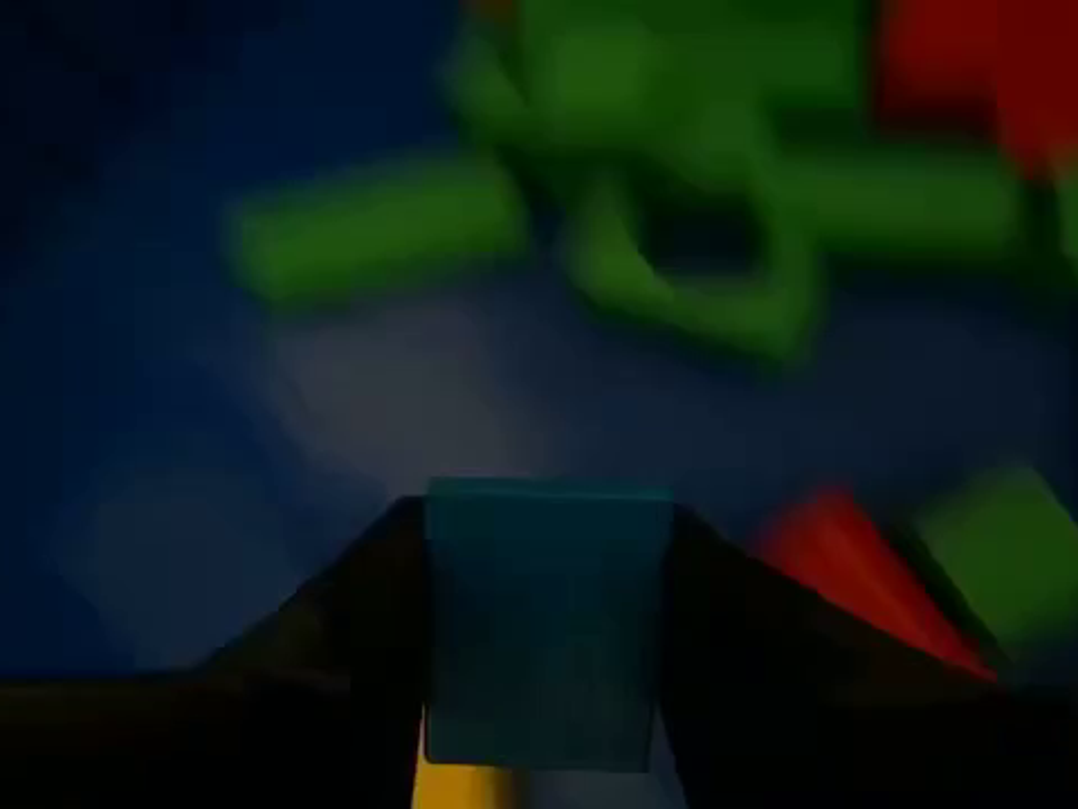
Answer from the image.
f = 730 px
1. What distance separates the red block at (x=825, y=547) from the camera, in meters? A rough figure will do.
0.17 m
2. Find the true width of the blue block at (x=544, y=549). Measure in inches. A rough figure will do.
1 in
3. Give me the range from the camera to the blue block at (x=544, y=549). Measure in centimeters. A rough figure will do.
9 cm
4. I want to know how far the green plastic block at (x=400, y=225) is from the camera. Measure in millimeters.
219 mm
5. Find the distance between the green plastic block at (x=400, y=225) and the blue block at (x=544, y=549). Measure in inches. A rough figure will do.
6 in
